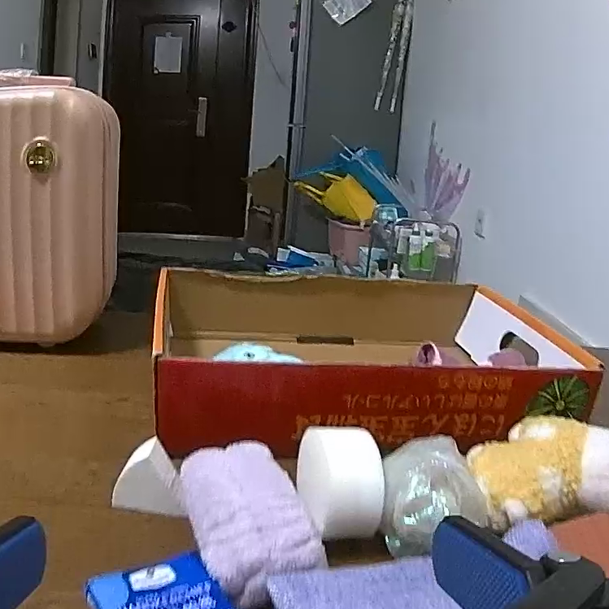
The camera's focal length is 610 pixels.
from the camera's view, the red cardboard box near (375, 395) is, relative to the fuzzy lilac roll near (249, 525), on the right.
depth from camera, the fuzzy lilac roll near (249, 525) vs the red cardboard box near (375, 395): closer
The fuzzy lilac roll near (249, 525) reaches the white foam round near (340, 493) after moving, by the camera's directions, 0.045 meters right, 0.008 meters up and 0.029 meters forward.
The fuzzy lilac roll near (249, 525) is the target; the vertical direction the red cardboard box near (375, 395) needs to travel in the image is down.
